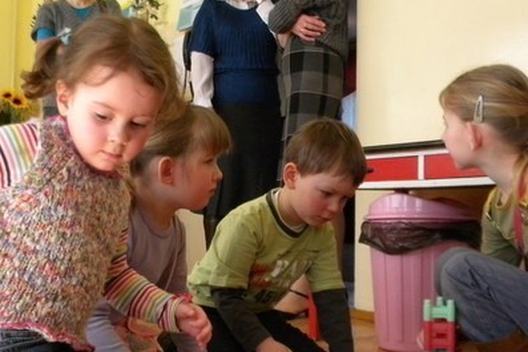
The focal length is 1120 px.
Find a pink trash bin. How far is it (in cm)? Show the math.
Position in the image: (410, 264)
Edge pixels: (390, 350), (422, 198)
Size in the image = sqrt((422 - 390)^2 + (350 - 198)^2) = 155 px
Physical size ≈ 41.2 cm
Distance from the camera = focal length * physical size / size in the image = 1120 * 41.2 / 155 = 297.7 cm
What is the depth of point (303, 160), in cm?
241.7
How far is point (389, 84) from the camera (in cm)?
354.5
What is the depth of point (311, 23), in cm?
318.6
